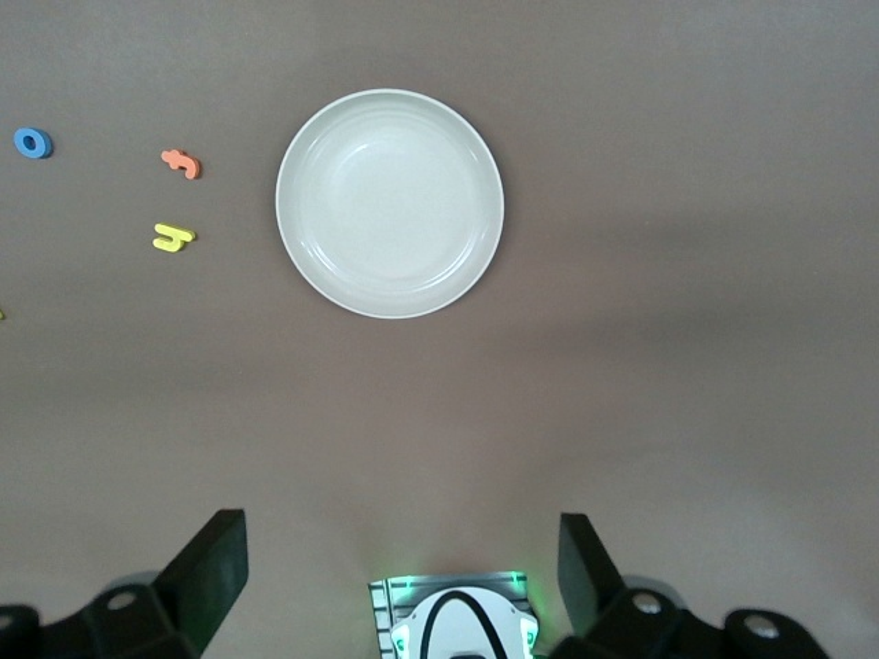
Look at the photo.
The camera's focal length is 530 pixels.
> Let me know whether the beige plate at (392, 205) exceeds 40 cm in width. Reply YES or NO.
NO
